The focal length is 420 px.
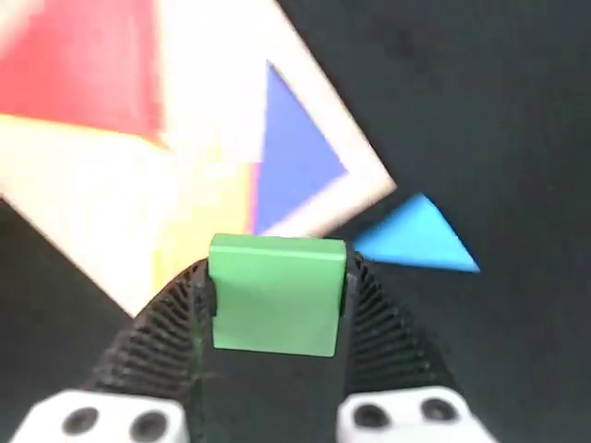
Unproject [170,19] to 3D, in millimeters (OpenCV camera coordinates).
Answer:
(-40, -65, 141)

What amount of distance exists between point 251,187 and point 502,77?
0.100 meters

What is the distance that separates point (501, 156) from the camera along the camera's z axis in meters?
0.163

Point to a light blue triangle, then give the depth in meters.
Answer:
(416, 236), 0.168 meters

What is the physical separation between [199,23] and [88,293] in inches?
4.83

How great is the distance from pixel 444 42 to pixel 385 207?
0.063 metres

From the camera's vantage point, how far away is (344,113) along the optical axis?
15.2 centimetres

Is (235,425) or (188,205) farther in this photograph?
(235,425)

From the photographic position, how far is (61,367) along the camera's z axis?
0.659 feet

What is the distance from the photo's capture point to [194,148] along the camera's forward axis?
0.158 m

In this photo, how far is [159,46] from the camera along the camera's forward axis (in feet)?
0.473

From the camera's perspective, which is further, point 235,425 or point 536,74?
point 235,425

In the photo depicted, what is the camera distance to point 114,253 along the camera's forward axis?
174 millimetres

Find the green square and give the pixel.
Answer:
[275, 295]

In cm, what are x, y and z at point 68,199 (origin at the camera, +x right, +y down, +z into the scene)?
(-8.6, -0.6, 16.4)

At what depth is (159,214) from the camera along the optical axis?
0.168 meters

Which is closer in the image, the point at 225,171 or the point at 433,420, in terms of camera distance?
the point at 433,420

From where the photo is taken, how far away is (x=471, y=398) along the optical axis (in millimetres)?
213

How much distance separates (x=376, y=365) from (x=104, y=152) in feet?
0.406
